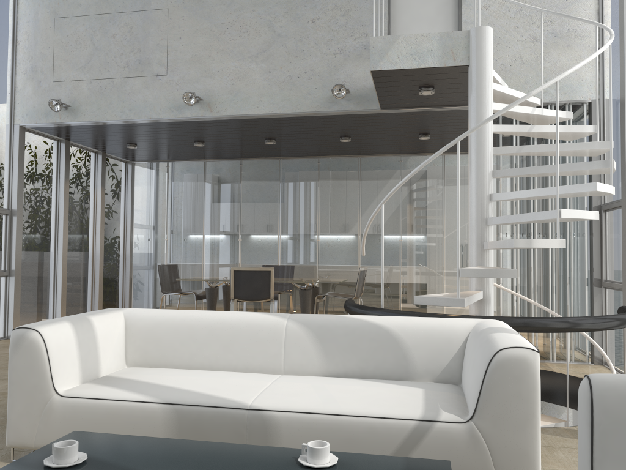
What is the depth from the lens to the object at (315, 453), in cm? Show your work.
Opposite edges: (301, 452), (329, 452)
True span across the line of sight ≈ 9.3 cm
Apparent span = 329 - 301 = 28 px
Focal length ≈ 540 px
Distance = focal length · true span / apparent span = 540 · 9.3 / 28 = 179.4 cm
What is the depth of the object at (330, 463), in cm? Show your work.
Opposite edges: (298, 462), (338, 459)
True span across the line of sight ≈ 13.3 cm
Apparent span = √((338 - 298)² + (462 - 459)²) = 40 px
Distance = focal length · true span / apparent span = 540 · 13.3 / 40 = 179.6 cm
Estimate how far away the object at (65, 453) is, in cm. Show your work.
Opposite edges: (52, 452), (78, 452)
True span across the line of sight ≈ 8.6 cm
Apparent span = 78 - 52 = 26 px
Distance = focal length · true span / apparent span = 540 · 8.6 / 26 = 178.6 cm
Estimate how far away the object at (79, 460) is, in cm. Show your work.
Opposite edges: (43, 463), (87, 457)
True span across the line of sight ≈ 14.6 cm
Apparent span = √((87 - 43)² + (463 - 457)²) = 44 px
Distance = focal length · true span / apparent span = 540 · 14.6 / 44 = 179.2 cm
